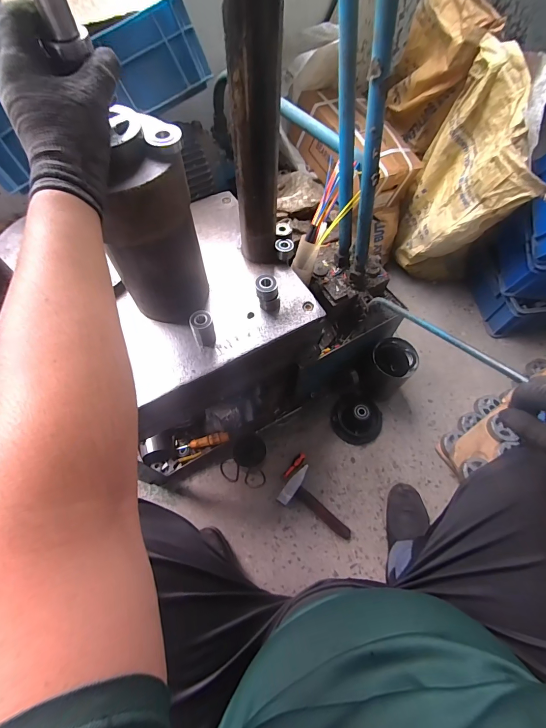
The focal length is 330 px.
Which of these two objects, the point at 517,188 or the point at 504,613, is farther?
the point at 517,188

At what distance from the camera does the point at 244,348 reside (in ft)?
1.799

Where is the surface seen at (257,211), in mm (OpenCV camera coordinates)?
(-26, -249, 539)

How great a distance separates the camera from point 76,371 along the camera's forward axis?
20.0cm

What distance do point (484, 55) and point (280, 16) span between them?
2.271ft

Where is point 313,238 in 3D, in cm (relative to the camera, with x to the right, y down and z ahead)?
(8.1, -25.4, 66.4)

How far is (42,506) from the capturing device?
16.4 centimetres

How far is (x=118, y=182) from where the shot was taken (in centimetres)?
33.6

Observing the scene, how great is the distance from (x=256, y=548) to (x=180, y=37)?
105.6 cm

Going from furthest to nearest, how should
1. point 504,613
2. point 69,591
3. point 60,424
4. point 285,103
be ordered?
point 285,103, point 504,613, point 60,424, point 69,591

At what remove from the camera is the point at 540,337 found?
107.7 centimetres

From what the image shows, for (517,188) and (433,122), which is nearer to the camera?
(517,188)

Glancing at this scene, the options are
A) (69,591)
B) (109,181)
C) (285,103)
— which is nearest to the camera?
(69,591)

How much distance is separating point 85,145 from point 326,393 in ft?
2.639

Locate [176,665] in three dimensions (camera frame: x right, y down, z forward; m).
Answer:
(-0.104, 0.323, 0.353)

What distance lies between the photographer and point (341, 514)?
2.798 ft

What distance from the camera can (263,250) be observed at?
23.81 inches

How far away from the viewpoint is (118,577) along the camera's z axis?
17.5cm

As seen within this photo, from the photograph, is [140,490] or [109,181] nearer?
[109,181]

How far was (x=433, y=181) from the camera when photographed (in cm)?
97.3

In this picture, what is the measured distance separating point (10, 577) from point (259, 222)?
21.13 inches

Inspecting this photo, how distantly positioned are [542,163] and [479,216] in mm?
275

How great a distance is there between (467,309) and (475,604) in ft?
3.282
